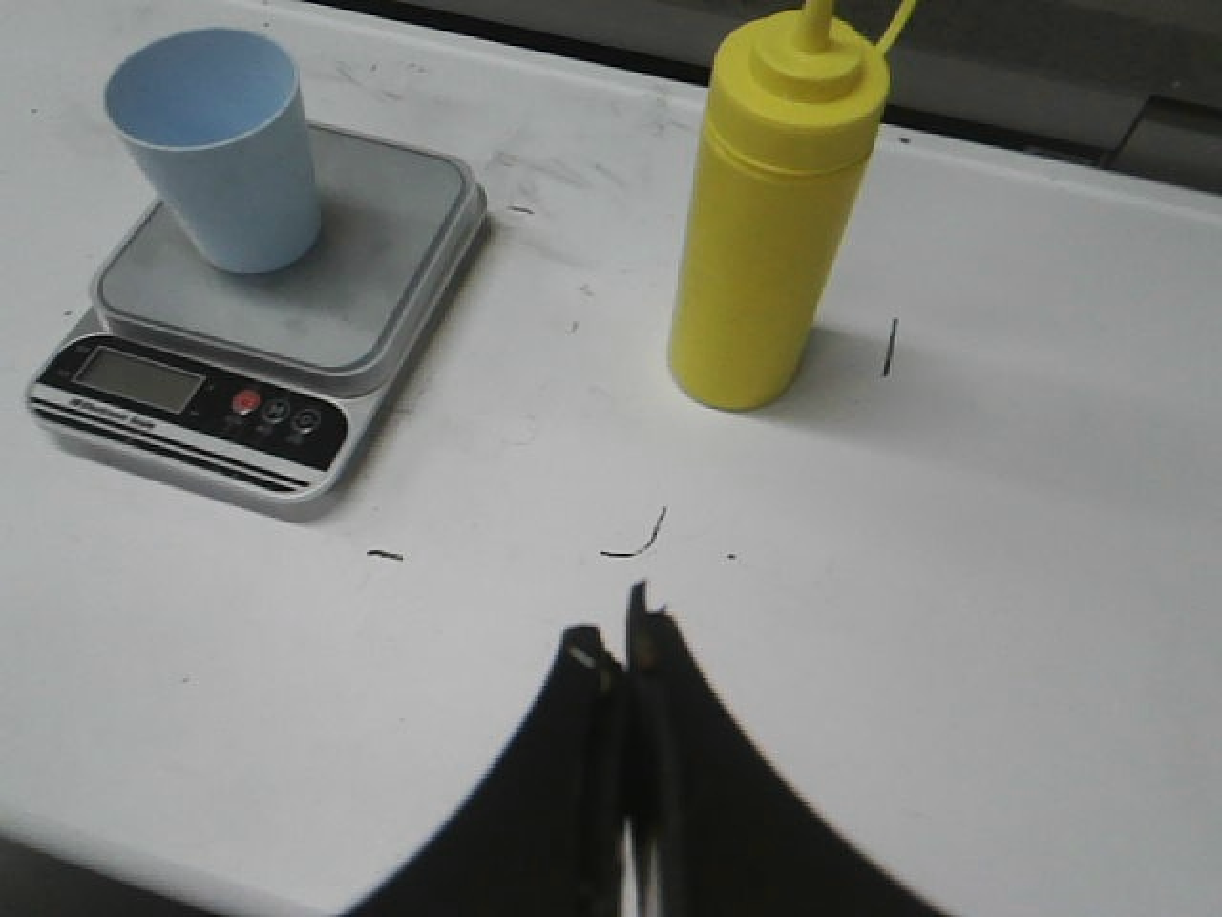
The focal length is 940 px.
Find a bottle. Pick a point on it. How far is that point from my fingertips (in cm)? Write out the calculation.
Where the fingertips would meet: at (629, 694), depth ≈ 11.7 cm
Bottle: at (774, 220), depth ≈ 34.1 cm
Ahead = object depth - fingertip depth = 34.1 - 11.7 = 22.4 cm
Right of the fingertips ≈ 5.8 cm
Down from the fingertips ≈ -11.0 cm
Distance = sqrt(ahead^2 + right^2 + down^2) = sqrt(22.4^2 + 5.8^2 + (-11.0)^2) = 25.6 cm
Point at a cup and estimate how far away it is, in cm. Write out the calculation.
Pixel: (210, 148)
Edges: (155, 191), (302, 107)
Apparent size = sqrt((302 - 155)^2 + (191 - 107)^2) = 169 px
Real size ≈ 6.8 cm
Distance = focal length * real size / apparent size = 940 * 6.8 / 169 = 37.8 cm
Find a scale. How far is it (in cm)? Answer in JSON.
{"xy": [268, 325], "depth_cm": 41.9}
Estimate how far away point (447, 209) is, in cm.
46.2
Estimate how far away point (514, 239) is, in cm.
50.4
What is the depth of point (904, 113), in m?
0.567
